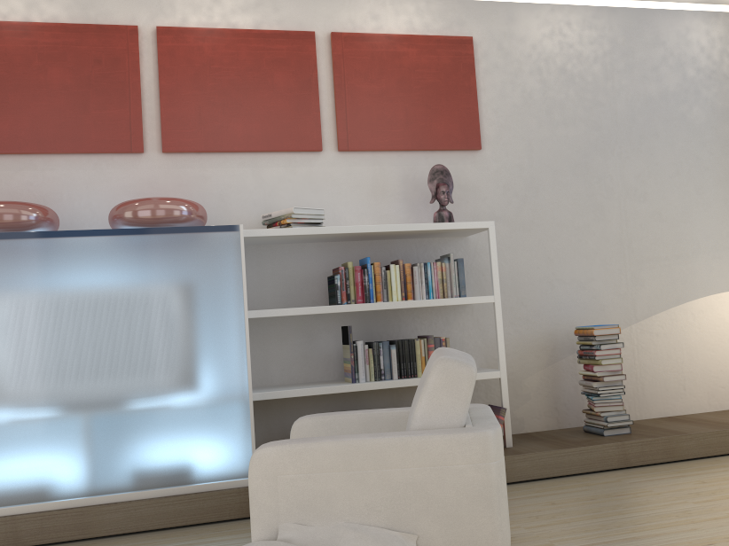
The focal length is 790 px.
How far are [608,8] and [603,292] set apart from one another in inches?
82.7

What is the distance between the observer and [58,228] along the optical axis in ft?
14.4

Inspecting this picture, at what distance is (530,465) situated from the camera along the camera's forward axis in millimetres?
4557

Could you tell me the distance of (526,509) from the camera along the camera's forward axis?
3.94 m

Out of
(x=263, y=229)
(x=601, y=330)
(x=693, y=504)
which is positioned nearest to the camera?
(x=693, y=504)

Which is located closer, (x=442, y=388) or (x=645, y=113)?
(x=442, y=388)

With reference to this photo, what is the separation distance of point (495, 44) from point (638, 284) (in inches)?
78.5

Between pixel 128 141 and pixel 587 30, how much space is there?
3337mm

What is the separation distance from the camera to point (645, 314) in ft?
18.5

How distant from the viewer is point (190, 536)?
3876 mm

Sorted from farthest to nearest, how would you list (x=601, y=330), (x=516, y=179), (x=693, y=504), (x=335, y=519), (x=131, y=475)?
(x=516, y=179) > (x=601, y=330) > (x=131, y=475) > (x=693, y=504) > (x=335, y=519)

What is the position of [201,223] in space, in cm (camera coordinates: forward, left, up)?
(447, 92, 28)

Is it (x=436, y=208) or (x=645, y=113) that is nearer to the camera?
(x=436, y=208)

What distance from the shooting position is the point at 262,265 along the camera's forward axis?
497 cm

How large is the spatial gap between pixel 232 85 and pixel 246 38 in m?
0.33

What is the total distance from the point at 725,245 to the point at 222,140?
3762 millimetres

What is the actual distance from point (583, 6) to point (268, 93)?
245 cm

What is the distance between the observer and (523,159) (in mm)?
5480

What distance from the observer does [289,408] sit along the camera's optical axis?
4.94m

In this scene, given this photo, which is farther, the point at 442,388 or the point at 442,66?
the point at 442,66

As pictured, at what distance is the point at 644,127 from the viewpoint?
18.9 feet

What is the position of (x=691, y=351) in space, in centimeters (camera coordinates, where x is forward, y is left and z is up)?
(570, -238, -57)

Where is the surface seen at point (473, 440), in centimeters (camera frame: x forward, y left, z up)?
(277, -38, -59)
